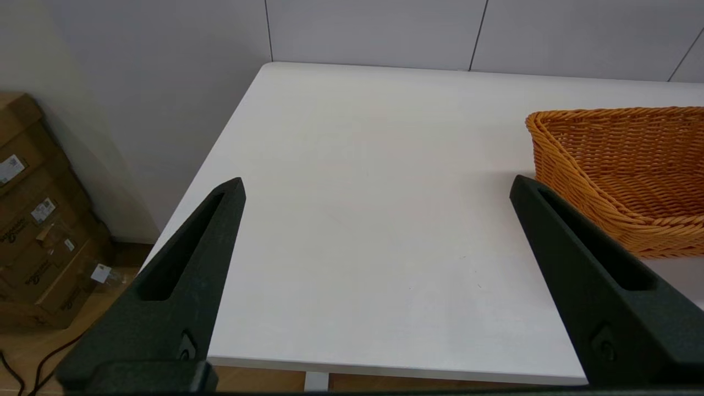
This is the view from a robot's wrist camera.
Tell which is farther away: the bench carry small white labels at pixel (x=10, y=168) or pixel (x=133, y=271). Pixel (x=133, y=271)
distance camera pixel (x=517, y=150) 50.5 cm
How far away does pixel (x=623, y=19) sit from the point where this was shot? 63.0 cm
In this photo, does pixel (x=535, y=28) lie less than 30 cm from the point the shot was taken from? No
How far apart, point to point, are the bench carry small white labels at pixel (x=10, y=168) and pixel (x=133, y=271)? 45.6 cm
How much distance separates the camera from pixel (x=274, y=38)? 67.1 cm
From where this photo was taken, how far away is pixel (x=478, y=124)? 55.3 cm
